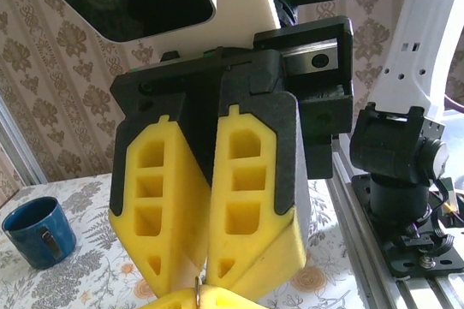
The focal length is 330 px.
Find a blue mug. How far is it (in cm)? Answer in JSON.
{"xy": [38, 228], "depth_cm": 48.7}
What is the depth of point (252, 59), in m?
0.119
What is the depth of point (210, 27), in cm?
13.0
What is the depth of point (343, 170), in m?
0.552
